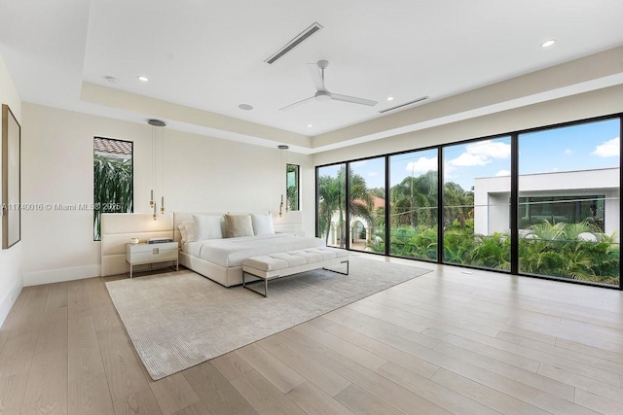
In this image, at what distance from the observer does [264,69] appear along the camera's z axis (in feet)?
12.1

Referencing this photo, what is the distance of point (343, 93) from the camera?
453 cm

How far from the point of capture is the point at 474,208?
5270 millimetres

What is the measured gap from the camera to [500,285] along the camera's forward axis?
4172 mm

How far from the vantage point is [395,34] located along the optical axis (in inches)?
115

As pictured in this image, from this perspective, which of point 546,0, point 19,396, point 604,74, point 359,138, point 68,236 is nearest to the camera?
point 19,396

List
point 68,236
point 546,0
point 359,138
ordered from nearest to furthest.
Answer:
point 546,0 → point 68,236 → point 359,138

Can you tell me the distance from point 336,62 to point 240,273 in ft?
10.4

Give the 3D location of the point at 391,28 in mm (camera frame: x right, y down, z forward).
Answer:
(816, -1820, 2836)

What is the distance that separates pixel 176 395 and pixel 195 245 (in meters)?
3.47

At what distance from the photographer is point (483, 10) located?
101 inches

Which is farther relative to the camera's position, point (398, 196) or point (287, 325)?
point (398, 196)

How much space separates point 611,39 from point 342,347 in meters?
4.29

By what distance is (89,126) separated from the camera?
15.2 feet

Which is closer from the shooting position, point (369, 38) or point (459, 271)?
point (369, 38)

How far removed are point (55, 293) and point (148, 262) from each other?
121cm

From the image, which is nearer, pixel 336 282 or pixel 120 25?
pixel 120 25

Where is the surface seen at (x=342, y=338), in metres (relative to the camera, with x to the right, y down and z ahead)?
(0.28, 1.19, 2.53)

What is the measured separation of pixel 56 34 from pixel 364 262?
17.7 feet

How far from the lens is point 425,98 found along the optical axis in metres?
4.66

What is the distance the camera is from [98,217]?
4801 mm

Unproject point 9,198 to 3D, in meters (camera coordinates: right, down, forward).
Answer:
(-3.35, -0.10, 3.10)

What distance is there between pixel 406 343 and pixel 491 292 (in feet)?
7.11
